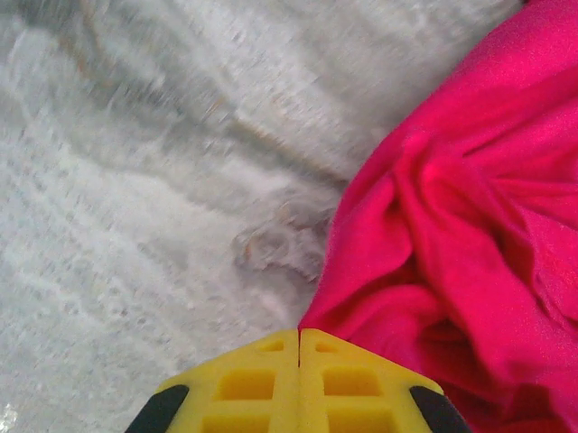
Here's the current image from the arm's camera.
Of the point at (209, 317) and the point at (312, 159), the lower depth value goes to the point at (209, 317).
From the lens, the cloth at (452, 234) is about 15.9 cm away.
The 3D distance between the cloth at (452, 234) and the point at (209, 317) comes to 11.6 cm.
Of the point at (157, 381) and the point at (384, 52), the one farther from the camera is the point at (384, 52).
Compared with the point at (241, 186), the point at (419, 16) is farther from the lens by 5.8 cm.
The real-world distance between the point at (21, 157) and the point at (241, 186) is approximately 9.3 cm.
